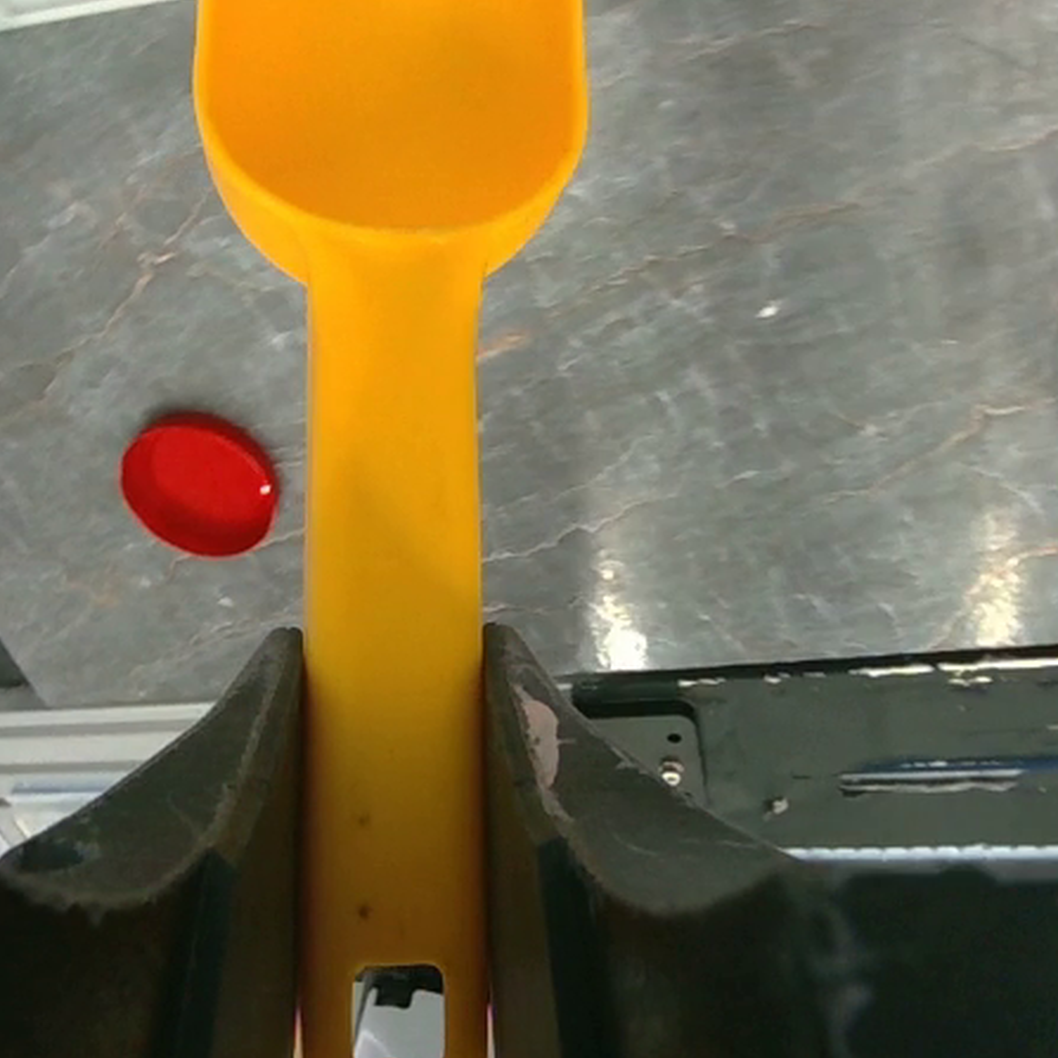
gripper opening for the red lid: 6 cm.
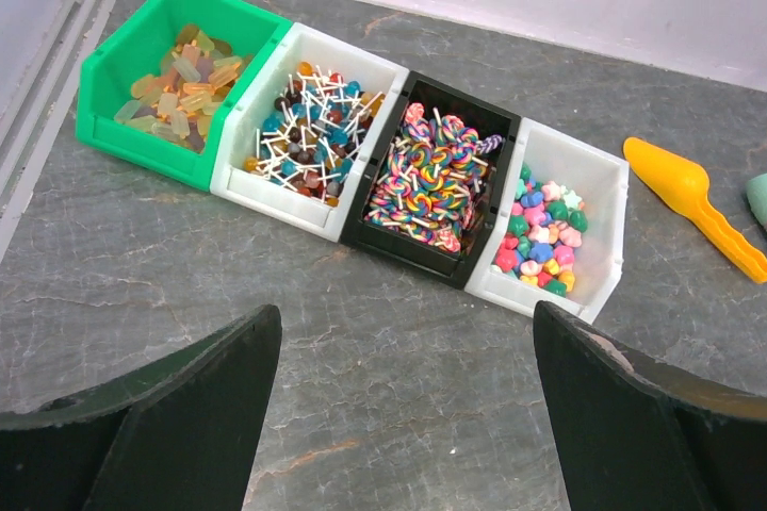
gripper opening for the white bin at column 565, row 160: 12 cm.
